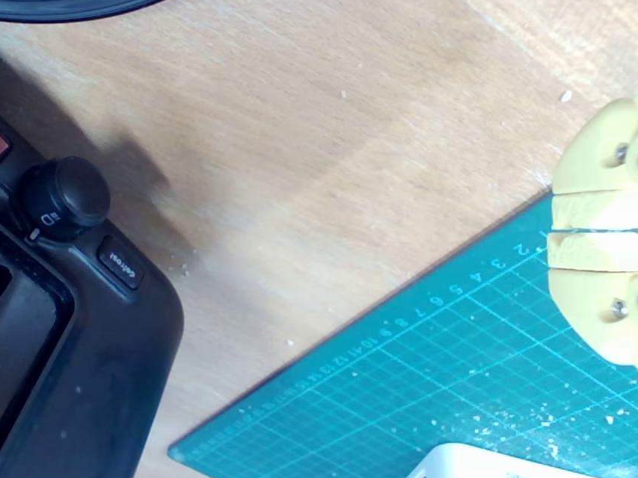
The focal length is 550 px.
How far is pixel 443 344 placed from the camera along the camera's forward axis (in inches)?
14.40

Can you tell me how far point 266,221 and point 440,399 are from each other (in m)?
0.188

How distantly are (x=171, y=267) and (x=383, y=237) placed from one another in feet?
0.447

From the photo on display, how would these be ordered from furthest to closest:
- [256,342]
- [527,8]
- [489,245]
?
[256,342] > [489,245] > [527,8]

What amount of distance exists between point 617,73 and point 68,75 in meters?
0.244

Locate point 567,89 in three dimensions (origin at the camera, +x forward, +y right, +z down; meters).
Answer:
(0.248, 0.102, -0.062)

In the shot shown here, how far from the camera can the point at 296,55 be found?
0.248 m

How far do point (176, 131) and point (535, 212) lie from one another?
182 mm

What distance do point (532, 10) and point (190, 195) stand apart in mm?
184

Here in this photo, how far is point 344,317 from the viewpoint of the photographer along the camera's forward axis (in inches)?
14.31

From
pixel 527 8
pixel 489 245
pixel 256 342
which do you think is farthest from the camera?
pixel 256 342

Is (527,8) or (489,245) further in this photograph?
(489,245)

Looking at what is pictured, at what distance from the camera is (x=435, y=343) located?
0.367 metres

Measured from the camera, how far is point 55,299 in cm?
23.8

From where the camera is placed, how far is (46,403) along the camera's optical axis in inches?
8.60

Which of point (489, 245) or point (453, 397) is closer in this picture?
point (489, 245)

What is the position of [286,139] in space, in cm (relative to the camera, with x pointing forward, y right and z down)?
(27.8, -1.6, -5.0)

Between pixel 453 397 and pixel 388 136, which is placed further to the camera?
pixel 453 397

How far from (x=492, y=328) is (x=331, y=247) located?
0.358 ft

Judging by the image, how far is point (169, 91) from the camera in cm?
26.7

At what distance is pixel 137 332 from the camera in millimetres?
275

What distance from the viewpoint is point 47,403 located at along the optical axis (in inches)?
8.60

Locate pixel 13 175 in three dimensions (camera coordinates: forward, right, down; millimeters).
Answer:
(236, -136, -28)
